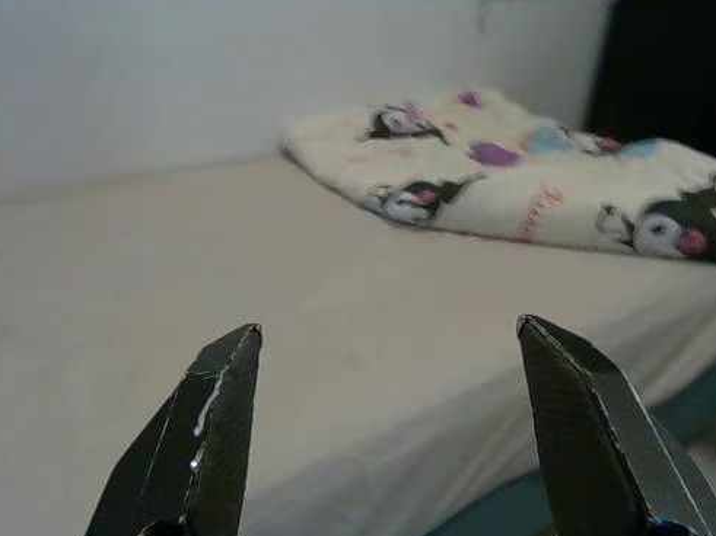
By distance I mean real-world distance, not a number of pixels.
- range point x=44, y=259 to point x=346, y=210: 51cm
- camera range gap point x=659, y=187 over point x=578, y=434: 88cm
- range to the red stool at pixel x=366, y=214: red stool not found
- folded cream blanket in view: yes
